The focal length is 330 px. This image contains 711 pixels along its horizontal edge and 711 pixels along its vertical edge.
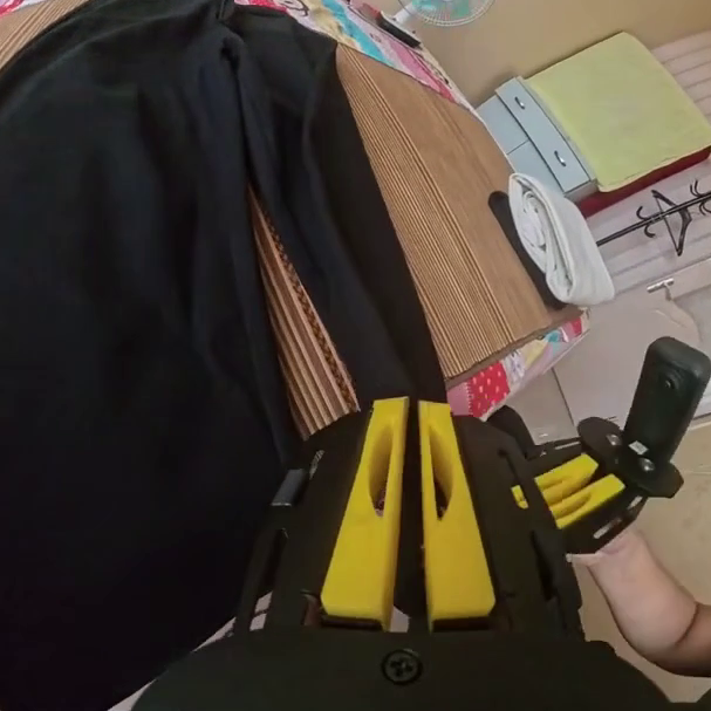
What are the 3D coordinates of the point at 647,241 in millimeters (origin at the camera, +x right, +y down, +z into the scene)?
(2007, -928, 1706)

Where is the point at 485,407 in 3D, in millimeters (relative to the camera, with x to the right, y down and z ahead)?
(169, 65, 406)

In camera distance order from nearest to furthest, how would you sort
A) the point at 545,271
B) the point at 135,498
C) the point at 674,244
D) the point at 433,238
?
1. the point at 135,498
2. the point at 433,238
3. the point at 545,271
4. the point at 674,244

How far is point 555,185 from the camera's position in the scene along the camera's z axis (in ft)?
5.795

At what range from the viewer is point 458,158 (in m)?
0.755

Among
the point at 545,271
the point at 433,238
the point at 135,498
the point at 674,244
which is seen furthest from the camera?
the point at 674,244

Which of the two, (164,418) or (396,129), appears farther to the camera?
(396,129)

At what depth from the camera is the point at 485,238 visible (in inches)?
25.58

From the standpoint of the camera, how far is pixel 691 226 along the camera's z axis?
1439mm

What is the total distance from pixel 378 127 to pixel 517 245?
1.426ft

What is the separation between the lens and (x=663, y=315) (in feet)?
5.592

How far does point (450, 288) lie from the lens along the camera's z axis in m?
0.479

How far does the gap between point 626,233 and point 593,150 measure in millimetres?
624

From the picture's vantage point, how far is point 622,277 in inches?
74.54

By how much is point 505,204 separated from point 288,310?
0.765 metres

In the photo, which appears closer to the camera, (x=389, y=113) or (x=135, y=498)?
(x=135, y=498)

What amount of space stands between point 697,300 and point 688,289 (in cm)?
10.7

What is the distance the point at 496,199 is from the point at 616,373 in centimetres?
210.7

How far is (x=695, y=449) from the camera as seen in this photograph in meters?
0.903

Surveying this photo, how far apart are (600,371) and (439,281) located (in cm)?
241.1

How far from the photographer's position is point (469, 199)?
0.680 meters

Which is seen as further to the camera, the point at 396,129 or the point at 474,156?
the point at 474,156

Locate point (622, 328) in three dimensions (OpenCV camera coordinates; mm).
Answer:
(1953, -280, 1940)
